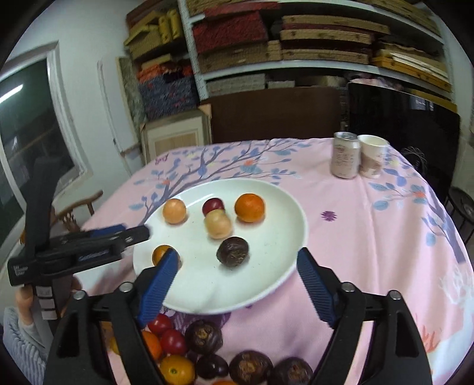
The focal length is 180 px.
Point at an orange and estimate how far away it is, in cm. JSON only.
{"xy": [249, 207], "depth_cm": 26.4}
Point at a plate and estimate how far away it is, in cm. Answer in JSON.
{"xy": [204, 286], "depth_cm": 20.9}
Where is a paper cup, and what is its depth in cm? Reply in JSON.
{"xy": [374, 147], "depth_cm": 28.3}
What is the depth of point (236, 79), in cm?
98.0
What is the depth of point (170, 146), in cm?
125.4
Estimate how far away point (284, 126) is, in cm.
101.3
